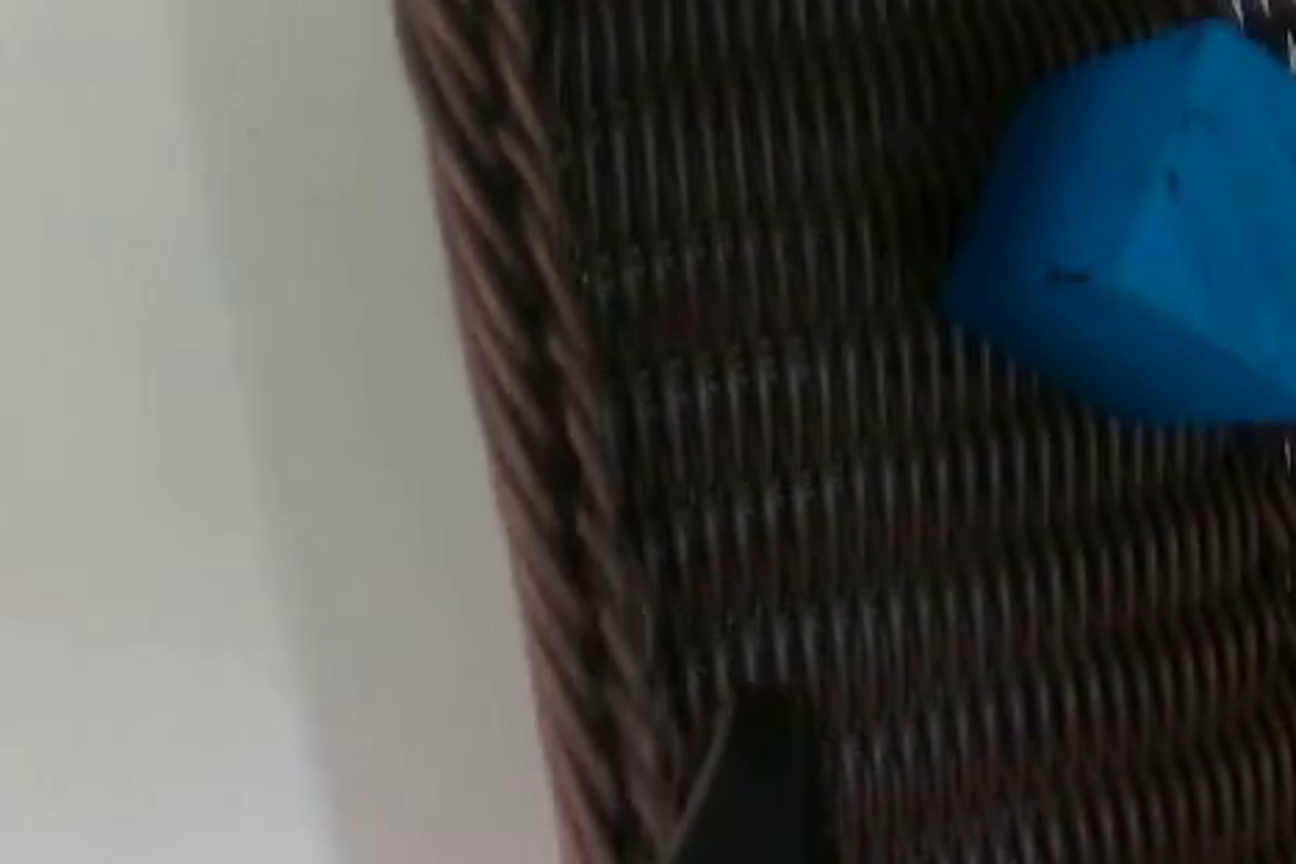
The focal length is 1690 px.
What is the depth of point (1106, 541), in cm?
32.2
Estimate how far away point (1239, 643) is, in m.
0.329
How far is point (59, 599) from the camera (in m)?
0.268
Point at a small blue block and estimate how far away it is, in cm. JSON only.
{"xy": [1181, 236], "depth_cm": 26.8}
